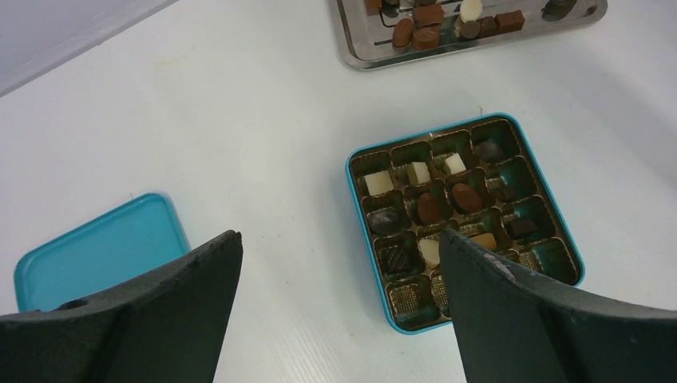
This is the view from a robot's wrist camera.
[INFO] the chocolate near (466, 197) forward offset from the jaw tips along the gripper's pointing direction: 14.4 centimeters
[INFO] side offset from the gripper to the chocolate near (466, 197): Right 13.1 centimeters
